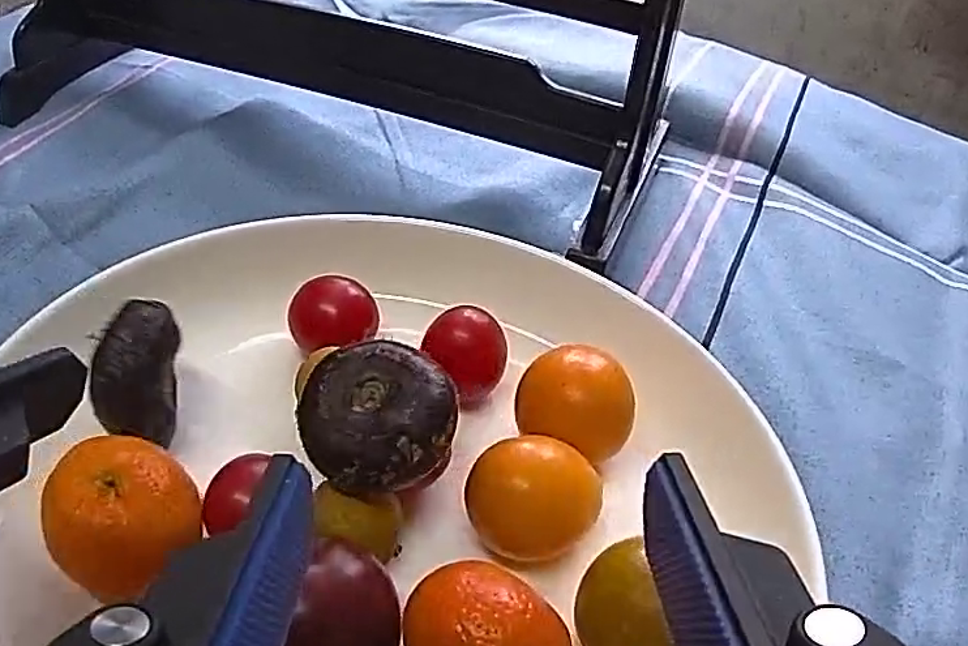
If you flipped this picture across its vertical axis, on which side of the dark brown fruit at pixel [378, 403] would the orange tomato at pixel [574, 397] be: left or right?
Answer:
Left
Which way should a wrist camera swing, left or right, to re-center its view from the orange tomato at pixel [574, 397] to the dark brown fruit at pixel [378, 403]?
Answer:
Left
